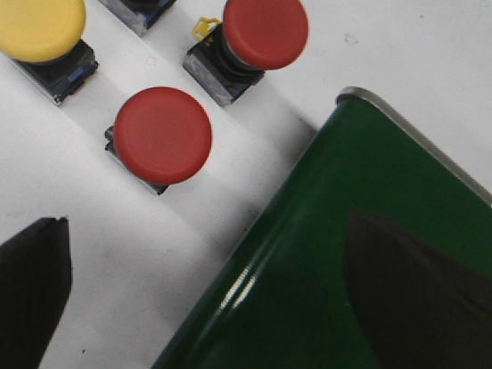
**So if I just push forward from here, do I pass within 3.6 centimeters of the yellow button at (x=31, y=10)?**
No

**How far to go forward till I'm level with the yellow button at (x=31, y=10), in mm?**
The remaining forward travel before the fingers are even with the yellow button at (x=31, y=10) is 73 millimeters.

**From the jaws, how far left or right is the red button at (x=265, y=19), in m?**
The side-to-side move that centers the gripper on the red button at (x=265, y=19) is 0.026 meters to the right.

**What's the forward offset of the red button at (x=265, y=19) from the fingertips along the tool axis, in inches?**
Along where the gripper points, the separation between its tips and the red button at (x=265, y=19) is 3.6 inches.

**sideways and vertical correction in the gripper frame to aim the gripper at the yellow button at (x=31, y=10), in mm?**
The in-plane displacement from the gripper axis to the yellow button at (x=31, y=10) amounts to 63 millimeters to the left and 61 millimeters up.

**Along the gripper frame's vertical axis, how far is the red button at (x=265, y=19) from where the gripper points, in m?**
The TCP, moving up or down in gripper coordinates to center on the red button at (x=265, y=19), needs to go 0.057 meters up.

